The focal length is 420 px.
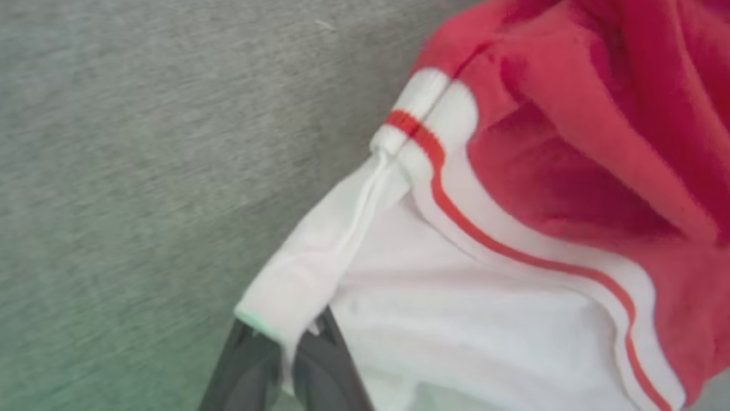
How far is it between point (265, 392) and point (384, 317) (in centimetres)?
4.8

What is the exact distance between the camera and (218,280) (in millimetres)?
97

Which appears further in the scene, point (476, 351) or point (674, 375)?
point (674, 375)

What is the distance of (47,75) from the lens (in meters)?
0.09

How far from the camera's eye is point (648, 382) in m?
0.16

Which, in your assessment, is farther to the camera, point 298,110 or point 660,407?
point 660,407

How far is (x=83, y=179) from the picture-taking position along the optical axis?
0.285ft

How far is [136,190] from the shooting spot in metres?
0.09

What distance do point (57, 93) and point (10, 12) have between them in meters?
0.02

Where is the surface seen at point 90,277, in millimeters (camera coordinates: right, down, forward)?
(-62, 16, 86)

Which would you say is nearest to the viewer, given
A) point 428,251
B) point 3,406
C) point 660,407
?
point 3,406

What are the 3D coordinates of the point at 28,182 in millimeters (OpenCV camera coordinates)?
(-75, -5, 82)

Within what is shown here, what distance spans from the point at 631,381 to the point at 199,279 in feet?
0.48

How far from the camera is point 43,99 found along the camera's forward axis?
3.36 inches

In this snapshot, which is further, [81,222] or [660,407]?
[660,407]

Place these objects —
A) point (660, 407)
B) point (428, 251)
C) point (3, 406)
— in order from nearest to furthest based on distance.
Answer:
point (3, 406) < point (428, 251) < point (660, 407)

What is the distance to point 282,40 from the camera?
0.11 meters

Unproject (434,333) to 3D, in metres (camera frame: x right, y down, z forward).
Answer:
(0.018, 0.035, 0.118)

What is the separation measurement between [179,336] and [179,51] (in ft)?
0.23

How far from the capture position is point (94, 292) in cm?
8.6

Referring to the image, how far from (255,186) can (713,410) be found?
200 mm

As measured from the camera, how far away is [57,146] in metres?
0.09

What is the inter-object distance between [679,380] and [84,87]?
0.689ft
